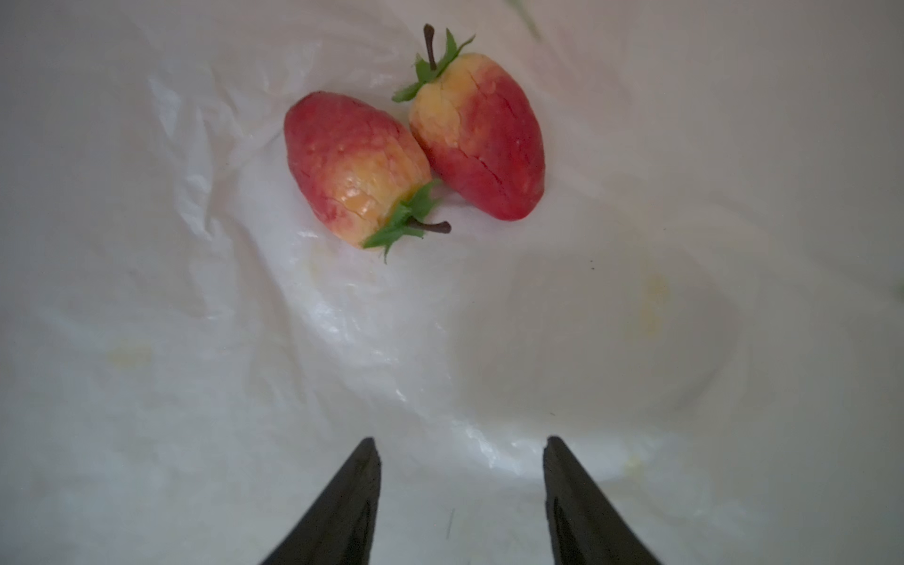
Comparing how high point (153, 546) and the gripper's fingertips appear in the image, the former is lower.
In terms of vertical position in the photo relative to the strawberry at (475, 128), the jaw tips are further down.
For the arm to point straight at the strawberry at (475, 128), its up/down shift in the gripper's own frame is 7.9 cm up.
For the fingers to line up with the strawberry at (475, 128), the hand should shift 0.9 cm to the right.
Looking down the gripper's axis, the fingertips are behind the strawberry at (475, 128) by 9.6 cm.
